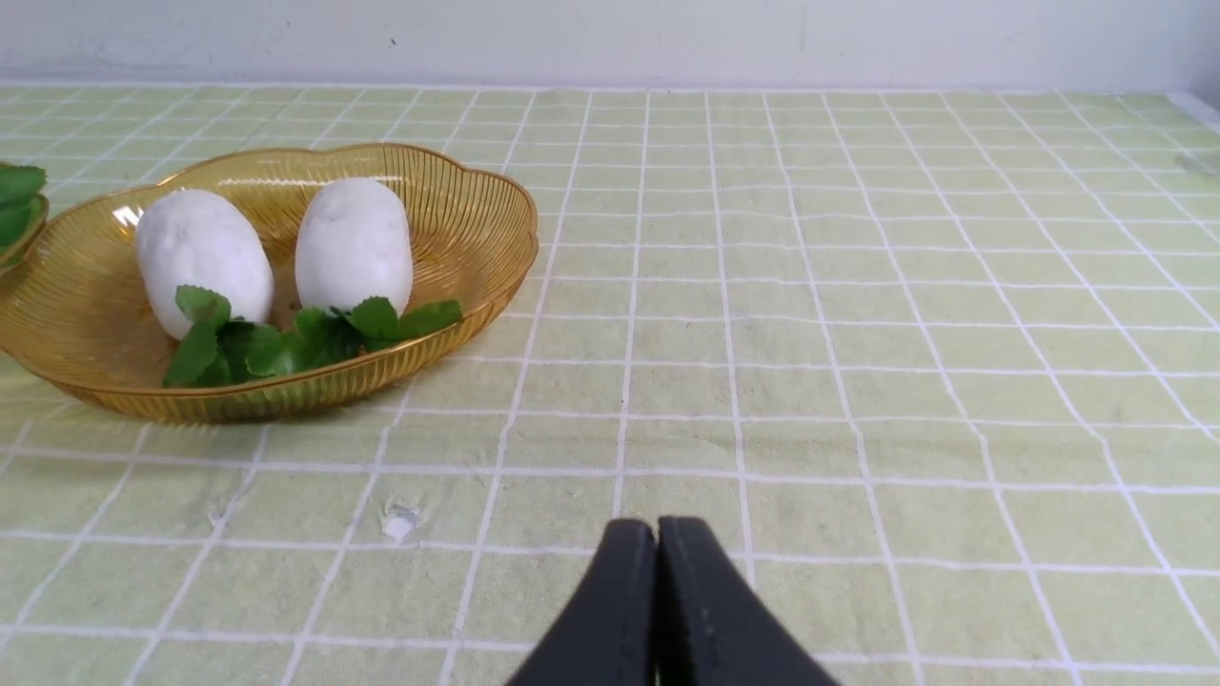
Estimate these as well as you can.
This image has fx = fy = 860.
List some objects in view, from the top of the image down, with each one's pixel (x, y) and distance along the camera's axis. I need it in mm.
- green leaf: [21, 184]; 450 mm
- green leaf: [16, 218]; 440 mm
- white egg-shaped object: [193, 237]; 393 mm
- white egg-shaped object: [353, 247]; 392 mm
- green leaf: [199, 305]; 358 mm
- amber glass bowl: [75, 313]; 416 mm
- green leaf: [376, 317]; 361 mm
- green leaf: [429, 318]; 369 mm
- green leaf: [237, 338]; 366 mm
- green leaf: [330, 338]; 373 mm
- green leaf: [196, 353]; 345 mm
- green leaf: [287, 353]; 358 mm
- green leaf: [218, 374]; 342 mm

